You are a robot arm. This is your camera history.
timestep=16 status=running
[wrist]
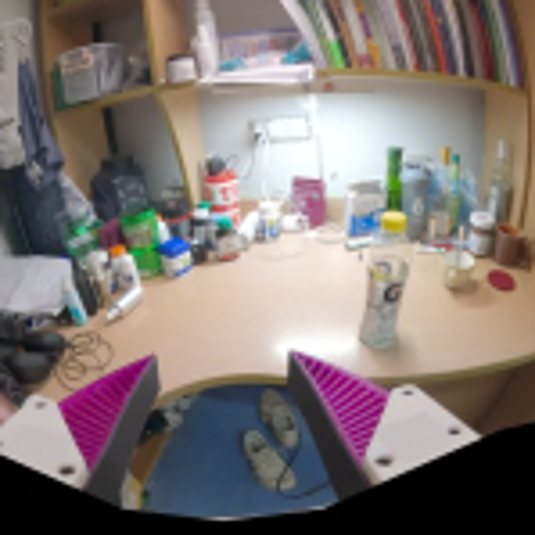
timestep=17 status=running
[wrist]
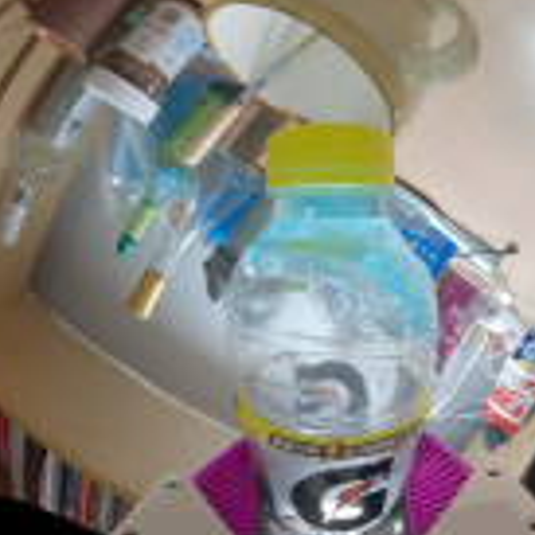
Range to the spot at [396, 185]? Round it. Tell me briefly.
It's roughly 36 centimetres from the lens.
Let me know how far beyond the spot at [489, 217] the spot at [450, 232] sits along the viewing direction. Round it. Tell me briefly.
9 centimetres behind.
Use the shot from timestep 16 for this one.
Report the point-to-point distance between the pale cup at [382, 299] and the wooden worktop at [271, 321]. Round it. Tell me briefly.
Around 23 centimetres, point to point.
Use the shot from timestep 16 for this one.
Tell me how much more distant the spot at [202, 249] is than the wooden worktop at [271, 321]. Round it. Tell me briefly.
Roughly 22 centimetres.
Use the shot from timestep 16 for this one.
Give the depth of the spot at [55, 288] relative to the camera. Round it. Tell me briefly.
About 55 centimetres from the camera.
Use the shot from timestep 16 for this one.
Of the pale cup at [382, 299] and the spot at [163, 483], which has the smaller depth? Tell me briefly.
The pale cup at [382, 299].
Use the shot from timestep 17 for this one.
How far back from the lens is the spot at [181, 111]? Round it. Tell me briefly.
About 39 centimetres from the camera.
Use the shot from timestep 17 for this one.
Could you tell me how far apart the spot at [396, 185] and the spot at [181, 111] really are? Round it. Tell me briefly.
That's roughly 28 centimetres.
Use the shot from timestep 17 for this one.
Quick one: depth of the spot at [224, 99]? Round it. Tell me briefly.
The camera is 37 centimetres from the spot at [224, 99].
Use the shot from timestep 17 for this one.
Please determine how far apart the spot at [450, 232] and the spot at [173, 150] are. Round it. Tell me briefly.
~34 centimetres
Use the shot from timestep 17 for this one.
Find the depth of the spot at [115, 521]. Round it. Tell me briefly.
Depth: 36 centimetres.
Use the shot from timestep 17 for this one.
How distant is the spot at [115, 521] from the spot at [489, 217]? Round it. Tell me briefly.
approx 62 centimetres
